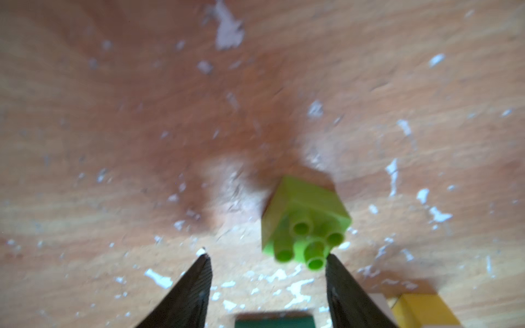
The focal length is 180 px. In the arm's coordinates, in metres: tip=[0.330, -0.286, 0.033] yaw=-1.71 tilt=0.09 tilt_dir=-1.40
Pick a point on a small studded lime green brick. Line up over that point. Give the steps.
Small studded lime green brick: pixel (307, 220)
Where the gripper would land: (263, 238)
Error right in the picture ~ 0.017 m
Error up in the picture ~ 0.032 m
Picture right, in the arm's axes = (cos(yaw), sin(yaw)) = (cos(-1.71), sin(-1.71)) = (-0.139, -0.990)
Picture up, in the arm's axes = (-sin(yaw), cos(yaw)) = (0.990, -0.139)
Move = error right * picture right + error up * picture up = 0.017 * (-0.139, -0.990) + 0.032 * (0.990, -0.139) = (0.029, -0.021) m
Target = tip + move = (0.330, -0.286) + (0.029, -0.021) = (0.359, -0.307) m
Distance to move = sqrt(0.029**2 + (-0.021)**2) = 0.036 m
Already lined up (within 0.02 m)? 0.036 >= 0.02, so no
